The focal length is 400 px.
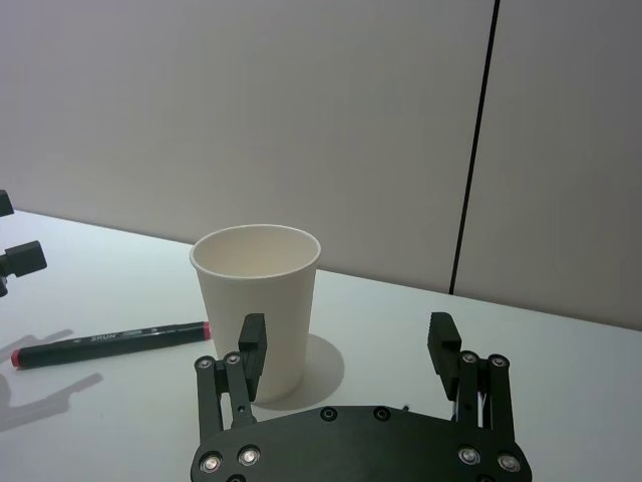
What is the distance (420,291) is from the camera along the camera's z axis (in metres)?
0.444

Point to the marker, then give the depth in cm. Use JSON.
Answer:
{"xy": [111, 340], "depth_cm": 32.9}

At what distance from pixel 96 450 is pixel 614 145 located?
457mm

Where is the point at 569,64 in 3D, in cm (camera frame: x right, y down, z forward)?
(20.3, -14.5, 32.2)

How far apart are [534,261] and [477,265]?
0.175 feet

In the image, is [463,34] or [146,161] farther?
[146,161]

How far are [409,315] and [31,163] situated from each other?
1.999 feet

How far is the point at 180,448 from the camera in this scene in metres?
0.256

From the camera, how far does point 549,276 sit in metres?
0.394

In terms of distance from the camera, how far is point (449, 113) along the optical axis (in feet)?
1.212

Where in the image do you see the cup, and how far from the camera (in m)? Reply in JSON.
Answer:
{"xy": [257, 300], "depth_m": 0.241}

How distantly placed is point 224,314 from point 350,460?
16.4 cm

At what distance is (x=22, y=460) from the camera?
0.246m

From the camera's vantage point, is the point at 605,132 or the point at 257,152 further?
the point at 257,152

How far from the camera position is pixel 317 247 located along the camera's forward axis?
0.893 ft

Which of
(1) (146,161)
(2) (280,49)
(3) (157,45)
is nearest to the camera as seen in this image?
(2) (280,49)

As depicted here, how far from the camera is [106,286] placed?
0.439 metres

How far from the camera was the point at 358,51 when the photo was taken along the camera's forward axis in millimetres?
376

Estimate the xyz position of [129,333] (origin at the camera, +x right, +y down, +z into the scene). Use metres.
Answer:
(-0.165, 0.079, 0.336)
